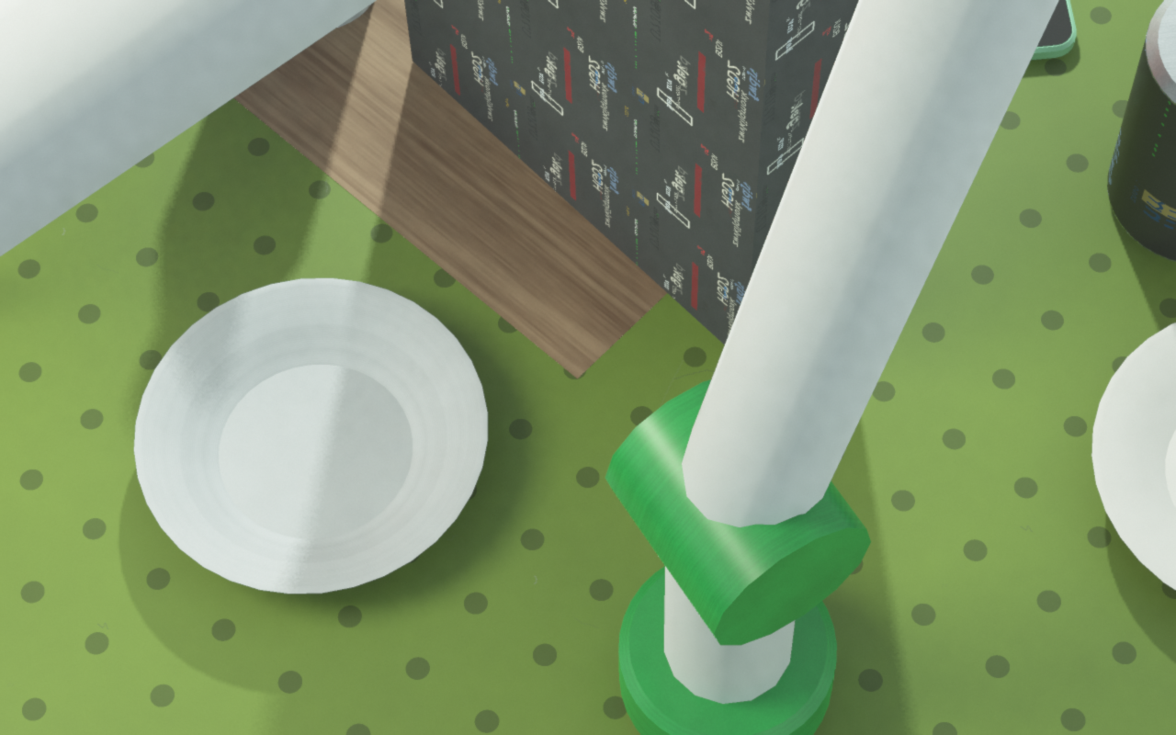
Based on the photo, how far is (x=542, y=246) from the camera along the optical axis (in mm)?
1150

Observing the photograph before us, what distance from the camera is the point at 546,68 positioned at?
108.4 cm

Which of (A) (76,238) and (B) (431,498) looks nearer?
(B) (431,498)

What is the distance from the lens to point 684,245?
1091 mm

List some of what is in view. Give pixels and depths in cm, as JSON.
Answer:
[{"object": "plate", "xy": [310, 435], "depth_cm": 110.6}]

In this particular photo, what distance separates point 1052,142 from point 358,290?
0.305 metres

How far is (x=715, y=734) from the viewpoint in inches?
39.73

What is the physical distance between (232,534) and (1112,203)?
0.391 meters

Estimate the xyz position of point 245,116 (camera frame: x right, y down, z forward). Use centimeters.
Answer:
(-14.9, -10.9, 118.5)

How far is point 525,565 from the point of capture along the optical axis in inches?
42.57

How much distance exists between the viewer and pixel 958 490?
1.093 metres

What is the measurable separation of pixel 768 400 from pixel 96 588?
0.358 m

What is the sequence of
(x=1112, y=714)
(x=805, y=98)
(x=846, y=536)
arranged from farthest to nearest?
(x=1112, y=714) > (x=805, y=98) > (x=846, y=536)

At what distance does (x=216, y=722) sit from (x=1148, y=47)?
0.447 metres

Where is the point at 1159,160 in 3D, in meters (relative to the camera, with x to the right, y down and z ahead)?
(0.228, -0.083, 1.088)

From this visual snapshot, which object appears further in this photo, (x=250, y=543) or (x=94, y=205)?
(x=94, y=205)

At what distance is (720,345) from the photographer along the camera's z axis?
112.7 centimetres

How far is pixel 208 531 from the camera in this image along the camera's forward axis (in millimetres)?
1075
